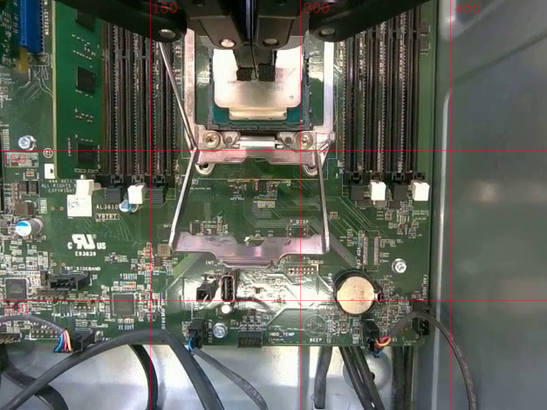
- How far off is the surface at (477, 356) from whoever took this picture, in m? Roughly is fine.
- I'd say 0.14 m.
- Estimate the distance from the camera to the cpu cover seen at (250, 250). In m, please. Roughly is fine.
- About 0.17 m.
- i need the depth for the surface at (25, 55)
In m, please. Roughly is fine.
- The camera is 0.17 m from the surface at (25, 55).
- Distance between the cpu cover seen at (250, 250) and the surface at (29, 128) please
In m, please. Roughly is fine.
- Approximately 0.13 m.
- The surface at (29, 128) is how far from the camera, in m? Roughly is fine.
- I'd estimate 0.18 m.
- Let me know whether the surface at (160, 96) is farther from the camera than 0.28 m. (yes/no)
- no
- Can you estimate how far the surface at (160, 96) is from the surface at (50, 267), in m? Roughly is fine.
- Roughly 0.11 m in a straight line.
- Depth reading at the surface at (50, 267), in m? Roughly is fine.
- It's about 0.18 m away.
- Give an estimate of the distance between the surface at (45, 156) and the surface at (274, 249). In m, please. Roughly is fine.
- Approximately 0.13 m.
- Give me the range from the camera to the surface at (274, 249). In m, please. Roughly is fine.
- I'd say 0.17 m.
